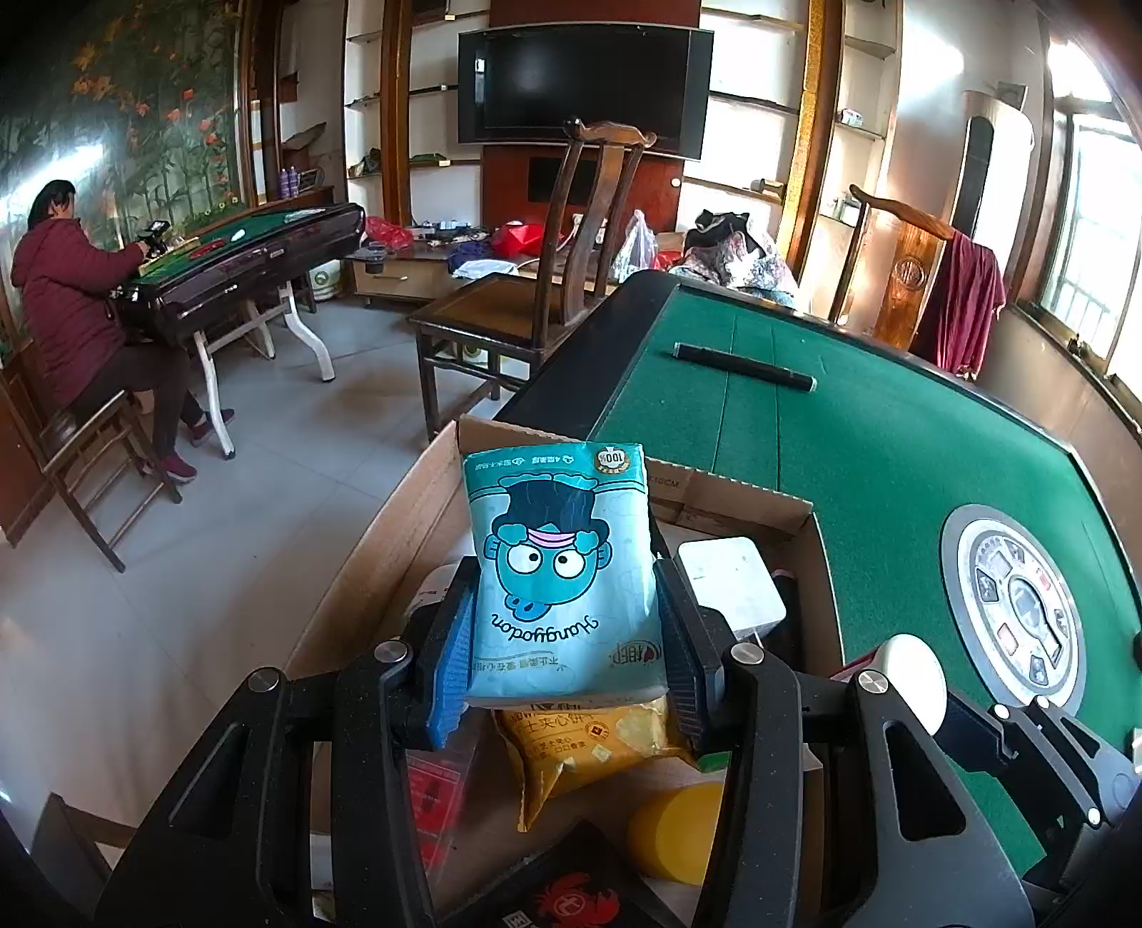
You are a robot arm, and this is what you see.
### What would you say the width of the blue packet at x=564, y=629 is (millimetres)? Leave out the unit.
42

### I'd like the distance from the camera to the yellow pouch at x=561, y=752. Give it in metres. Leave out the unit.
0.115

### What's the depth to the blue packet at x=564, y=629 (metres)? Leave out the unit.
0.095

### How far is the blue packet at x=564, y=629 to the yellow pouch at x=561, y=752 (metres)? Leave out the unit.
0.055

